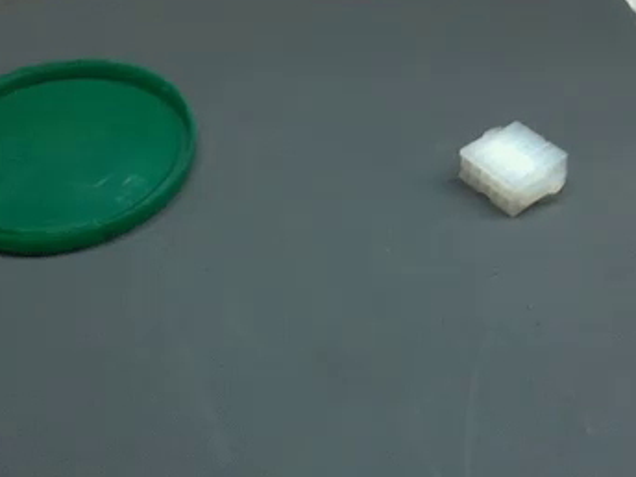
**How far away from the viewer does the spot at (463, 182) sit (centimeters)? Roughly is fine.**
It's 36 centimeters away.

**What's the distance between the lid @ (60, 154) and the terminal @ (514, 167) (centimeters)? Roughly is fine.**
Around 15 centimeters.

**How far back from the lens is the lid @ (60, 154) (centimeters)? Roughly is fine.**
Roughly 37 centimeters.

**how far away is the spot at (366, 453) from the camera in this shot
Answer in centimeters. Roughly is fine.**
About 29 centimeters from the camera.

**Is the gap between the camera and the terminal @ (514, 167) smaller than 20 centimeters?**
No

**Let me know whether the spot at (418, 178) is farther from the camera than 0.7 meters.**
No

